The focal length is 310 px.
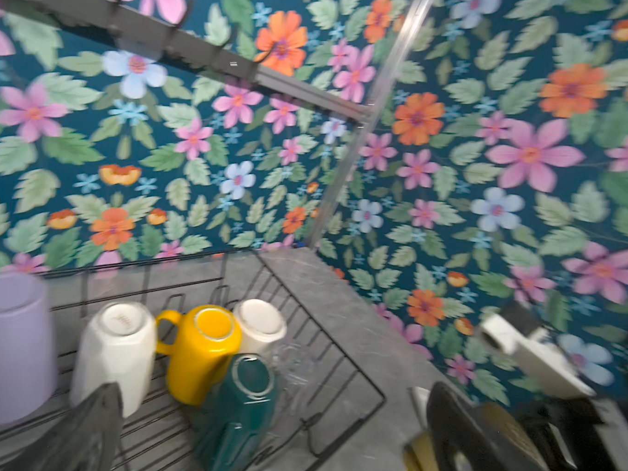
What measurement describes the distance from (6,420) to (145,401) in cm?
14.0

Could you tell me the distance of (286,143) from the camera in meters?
0.722

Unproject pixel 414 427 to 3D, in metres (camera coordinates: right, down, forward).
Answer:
(0.171, 0.314, 0.579)

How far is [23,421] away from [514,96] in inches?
36.84

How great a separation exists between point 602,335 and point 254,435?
653 millimetres

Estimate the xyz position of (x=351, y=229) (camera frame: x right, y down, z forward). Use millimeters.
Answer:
(102, -17, 939)

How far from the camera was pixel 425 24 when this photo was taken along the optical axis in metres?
0.766

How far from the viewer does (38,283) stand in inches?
11.13

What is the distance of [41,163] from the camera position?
1.306 ft

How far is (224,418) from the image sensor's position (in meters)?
0.316

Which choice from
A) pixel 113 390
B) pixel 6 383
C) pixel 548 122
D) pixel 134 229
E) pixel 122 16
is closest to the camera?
pixel 113 390

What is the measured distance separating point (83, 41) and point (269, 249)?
61.8 centimetres

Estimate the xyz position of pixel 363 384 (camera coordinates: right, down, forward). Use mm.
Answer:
(88, 261, 606)

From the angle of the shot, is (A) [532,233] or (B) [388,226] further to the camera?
(B) [388,226]

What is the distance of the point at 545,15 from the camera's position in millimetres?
639

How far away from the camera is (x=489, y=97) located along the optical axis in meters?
0.704

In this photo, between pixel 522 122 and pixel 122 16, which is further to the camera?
pixel 522 122

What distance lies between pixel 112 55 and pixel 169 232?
323mm

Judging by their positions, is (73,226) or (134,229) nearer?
(73,226)

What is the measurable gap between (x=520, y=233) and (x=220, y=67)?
65.8 cm

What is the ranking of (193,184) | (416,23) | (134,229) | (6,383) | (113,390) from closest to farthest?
(113,390) < (6,383) < (134,229) < (193,184) < (416,23)

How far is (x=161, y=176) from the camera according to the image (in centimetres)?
54.3

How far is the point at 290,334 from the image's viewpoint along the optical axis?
2.030 feet
